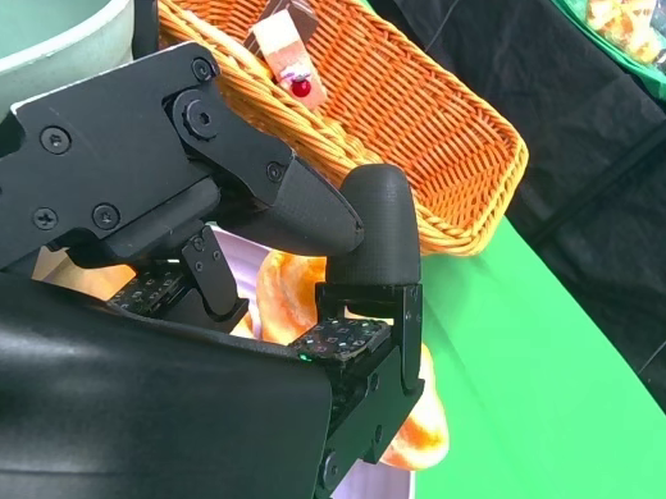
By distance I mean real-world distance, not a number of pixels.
How far off is point 368,126 from point 539,115? Approximately 525 mm.
The basket located at 401,126 vs point 502,59, which is nearer the lens? The basket located at 401,126.
Who is nearer to the camera, point 539,115 or point 533,316? Point 533,316.
depth of point 660,181 Approximately 716 mm.
Of the two, point 609,479 and point 368,126, which is closest to the camera? Point 609,479.
